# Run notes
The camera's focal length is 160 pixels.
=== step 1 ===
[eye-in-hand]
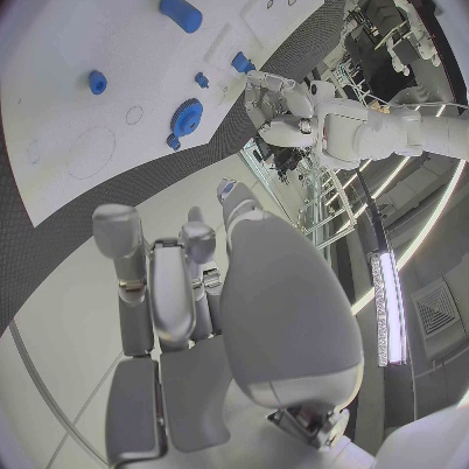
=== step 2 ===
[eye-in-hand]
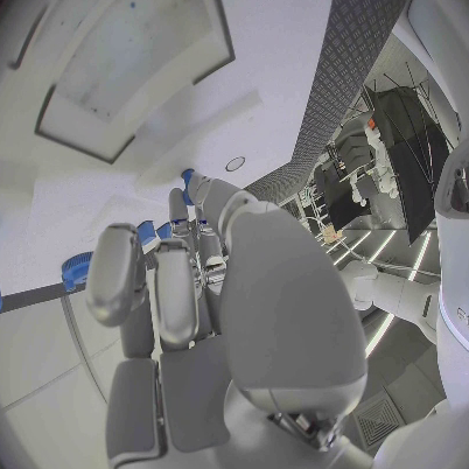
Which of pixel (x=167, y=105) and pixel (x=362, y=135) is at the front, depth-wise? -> Pixel (x=167, y=105) is the nearer one.
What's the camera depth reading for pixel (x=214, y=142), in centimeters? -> 11.8 centimeters from the camera.
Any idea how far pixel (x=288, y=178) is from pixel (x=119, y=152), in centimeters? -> 34.6 centimeters or so.
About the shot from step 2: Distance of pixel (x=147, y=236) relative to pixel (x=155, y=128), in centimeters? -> Roughly 11.9 centimeters.
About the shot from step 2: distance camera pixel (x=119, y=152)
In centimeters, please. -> Its depth is about 6.0 centimeters.
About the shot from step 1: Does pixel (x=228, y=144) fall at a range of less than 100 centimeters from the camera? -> Yes.
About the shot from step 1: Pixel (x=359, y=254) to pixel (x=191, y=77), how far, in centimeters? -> The distance is about 264.3 centimeters.
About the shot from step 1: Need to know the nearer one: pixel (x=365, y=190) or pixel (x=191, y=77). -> The closer one is pixel (x=191, y=77).
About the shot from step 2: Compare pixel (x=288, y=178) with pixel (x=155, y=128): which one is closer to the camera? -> Pixel (x=155, y=128), I think.
